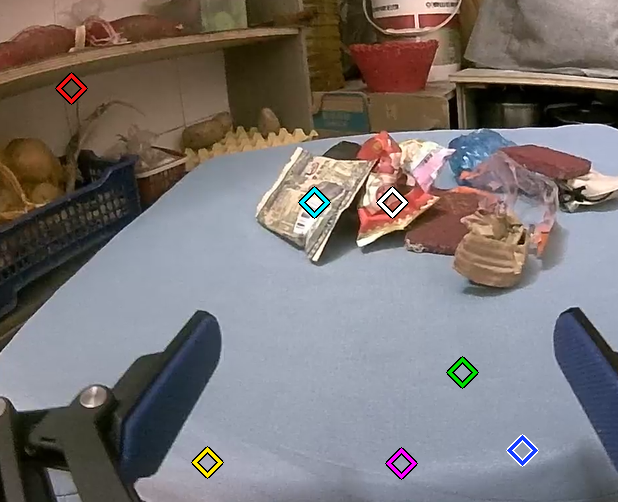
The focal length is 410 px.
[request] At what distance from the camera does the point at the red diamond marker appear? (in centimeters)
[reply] Approx. 67.5 centimetres.
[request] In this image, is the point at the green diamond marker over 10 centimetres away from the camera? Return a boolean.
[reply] True
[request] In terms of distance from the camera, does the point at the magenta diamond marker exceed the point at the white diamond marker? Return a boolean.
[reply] False
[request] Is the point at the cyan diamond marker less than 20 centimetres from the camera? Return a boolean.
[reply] False
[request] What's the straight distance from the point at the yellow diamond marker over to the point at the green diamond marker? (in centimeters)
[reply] Approx. 14.0 centimetres.
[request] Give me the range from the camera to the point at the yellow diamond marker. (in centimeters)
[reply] Approx. 17.9 centimetres.
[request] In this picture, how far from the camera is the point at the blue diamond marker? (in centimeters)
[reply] Approx. 15.0 centimetres.
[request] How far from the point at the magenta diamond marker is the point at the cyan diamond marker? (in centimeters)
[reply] Approx. 22.9 centimetres.
